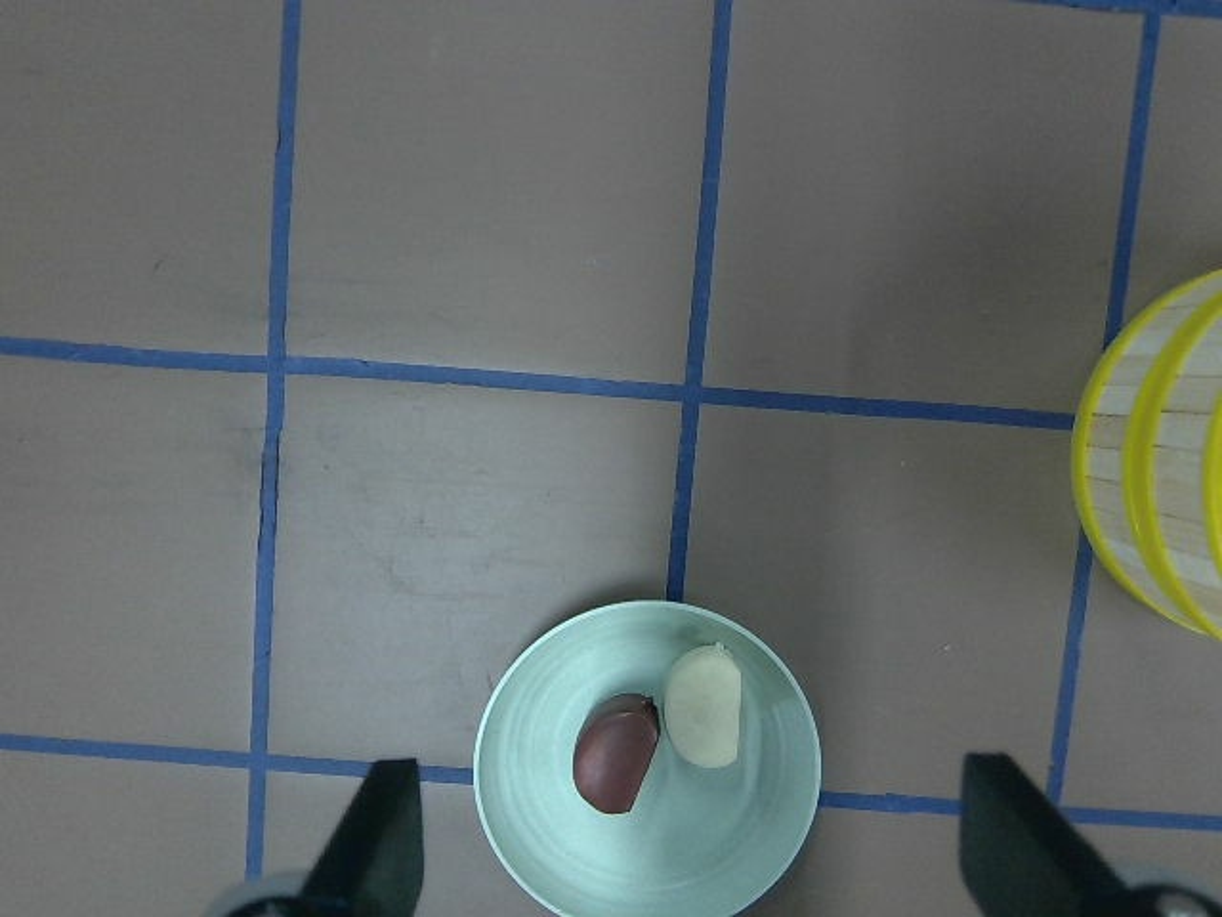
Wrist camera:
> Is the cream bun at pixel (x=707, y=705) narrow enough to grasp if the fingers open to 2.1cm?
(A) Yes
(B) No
B
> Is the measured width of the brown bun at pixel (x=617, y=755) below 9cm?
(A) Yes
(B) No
A
